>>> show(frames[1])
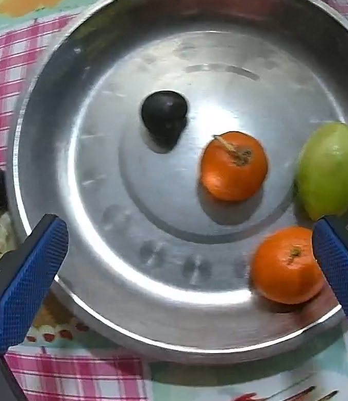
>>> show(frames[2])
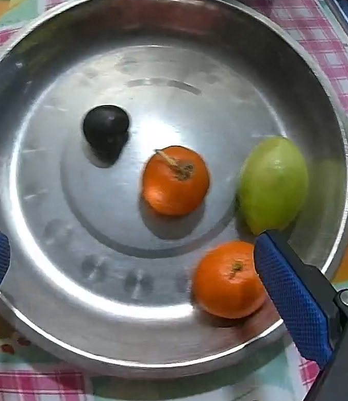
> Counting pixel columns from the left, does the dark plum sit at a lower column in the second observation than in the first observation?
yes
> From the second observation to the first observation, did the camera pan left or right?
left
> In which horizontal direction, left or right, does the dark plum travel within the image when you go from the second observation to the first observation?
right
